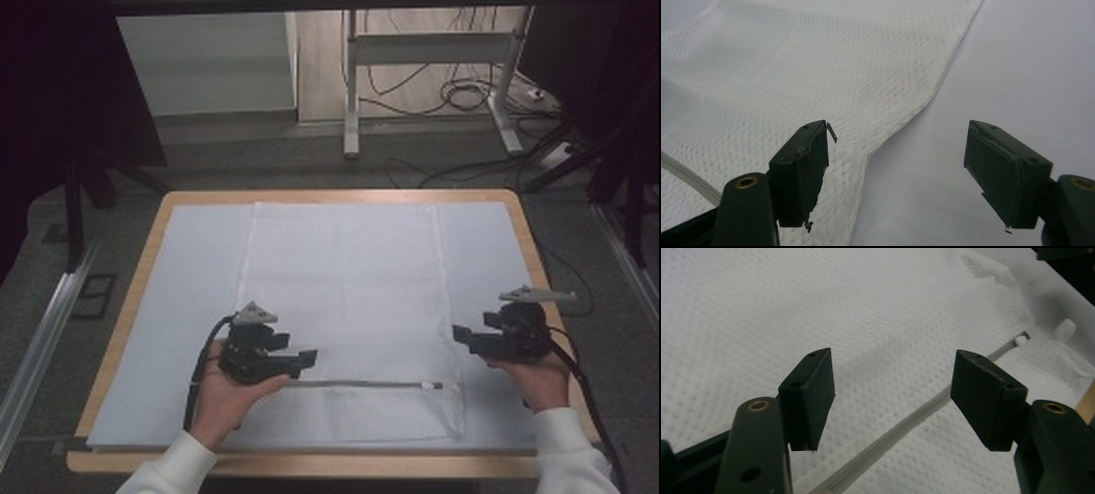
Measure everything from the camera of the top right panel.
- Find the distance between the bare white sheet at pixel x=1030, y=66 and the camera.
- 7.2 inches.
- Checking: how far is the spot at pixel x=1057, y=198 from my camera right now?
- 2.4 inches.
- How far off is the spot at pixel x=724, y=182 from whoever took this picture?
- 7.0 inches.
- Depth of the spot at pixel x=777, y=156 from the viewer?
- 2.8 inches.
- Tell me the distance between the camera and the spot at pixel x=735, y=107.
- 8.7 inches.
